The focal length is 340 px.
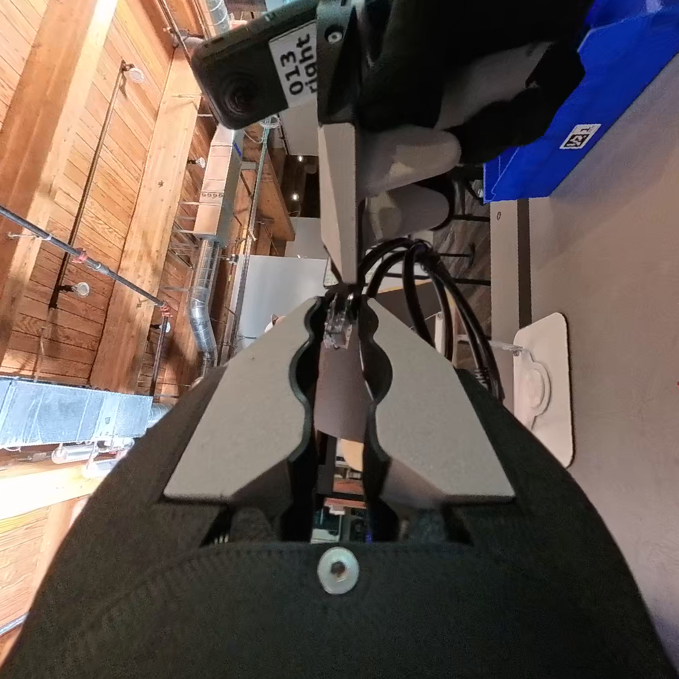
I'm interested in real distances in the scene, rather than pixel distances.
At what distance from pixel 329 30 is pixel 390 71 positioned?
3.2 cm

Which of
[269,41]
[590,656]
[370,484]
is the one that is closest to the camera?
[590,656]

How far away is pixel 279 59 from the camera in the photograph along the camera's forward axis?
0.643ft

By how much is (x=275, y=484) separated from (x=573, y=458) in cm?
52.4

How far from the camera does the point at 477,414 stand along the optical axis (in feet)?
0.261

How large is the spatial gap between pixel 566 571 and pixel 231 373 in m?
0.081

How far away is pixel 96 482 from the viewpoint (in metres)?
2.572

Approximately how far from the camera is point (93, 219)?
301.3cm

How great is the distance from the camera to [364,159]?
0.470 ft

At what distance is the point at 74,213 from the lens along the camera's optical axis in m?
2.824

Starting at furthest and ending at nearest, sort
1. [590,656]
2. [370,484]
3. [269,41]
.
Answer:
1. [269,41]
2. [370,484]
3. [590,656]

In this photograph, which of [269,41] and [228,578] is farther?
[269,41]

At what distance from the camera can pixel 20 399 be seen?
1.641m

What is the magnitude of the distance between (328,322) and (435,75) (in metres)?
0.112

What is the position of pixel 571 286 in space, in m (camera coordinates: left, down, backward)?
(-0.337, -0.076, -0.488)

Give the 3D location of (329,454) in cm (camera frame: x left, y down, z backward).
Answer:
(5.4, 62.1, -181.5)

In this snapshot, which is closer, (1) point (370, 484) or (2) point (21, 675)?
(2) point (21, 675)

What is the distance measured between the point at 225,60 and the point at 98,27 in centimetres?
354.3

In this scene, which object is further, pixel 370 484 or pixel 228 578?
pixel 370 484

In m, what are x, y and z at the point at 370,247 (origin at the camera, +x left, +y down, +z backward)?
(-0.016, -0.048, -0.175)

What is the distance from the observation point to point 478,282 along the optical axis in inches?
72.34

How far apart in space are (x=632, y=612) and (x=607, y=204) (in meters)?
0.524

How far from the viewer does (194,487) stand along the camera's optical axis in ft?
0.213
